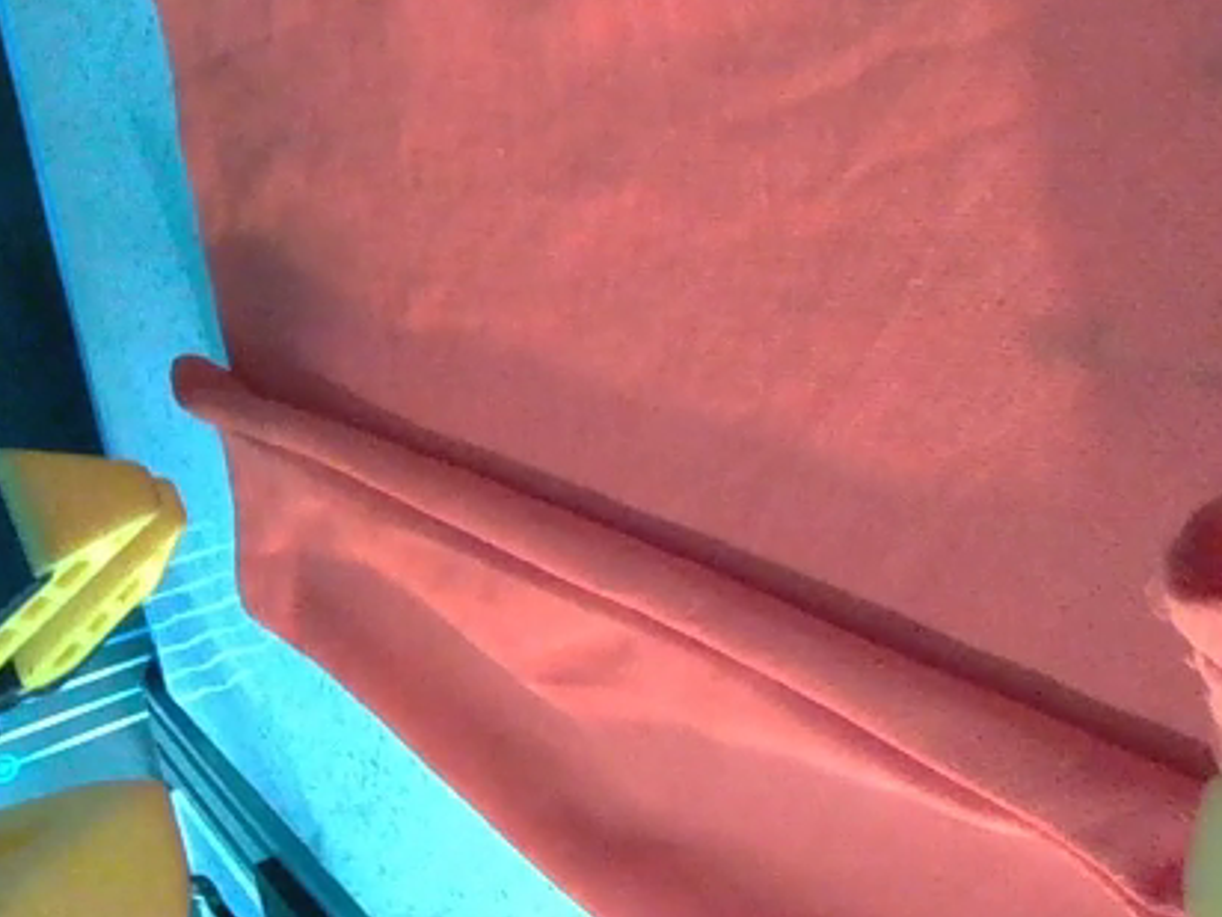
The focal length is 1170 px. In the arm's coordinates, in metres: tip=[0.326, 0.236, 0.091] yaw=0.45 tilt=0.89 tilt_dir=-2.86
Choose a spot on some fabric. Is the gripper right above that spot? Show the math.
Fabric: pixel (811, 149)
Where the gripper would land: (1158, 570)
Offset right in the image ≈ -0.063 m
Offset up in the image ≈ 0.044 m
Image right, in the arm's axes = (cos(yaw), sin(yaw)) = (cos(0.45), sin(0.45)) = (0.900, 0.435)
Image up, in the arm's axes = (-sin(yaw), cos(yaw)) = (-0.435, 0.900)
Move = offset right * image right + offset up * image up = -0.063 * (0.900, 0.435) + 0.044 * (-0.435, 0.900) = (-0.076, 0.012) m
New position = tip + move = (0.326, 0.236) + (-0.076, 0.012) = (0.250, 0.248) m
Distance to move = sqrt((-0.076)^2 + 0.012^2) = 0.077 m
Lined up (within 0.02 m)? 0.077 >= 0.02, so no
